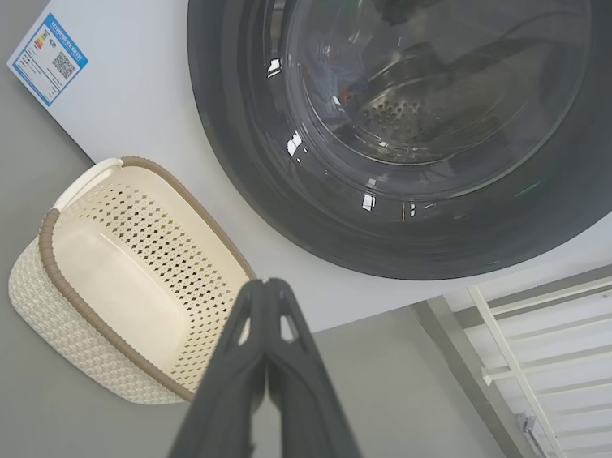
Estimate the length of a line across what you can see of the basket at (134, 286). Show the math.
Physical size ~ 23.9 cm
Endpoints: (76, 365), (197, 201)
Size in the image = sqrt((197 - 76)**2 + (365 - 201)**2) = 204 px
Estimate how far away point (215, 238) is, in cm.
56.3
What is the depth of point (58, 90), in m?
0.516
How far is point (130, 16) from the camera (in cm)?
43.9
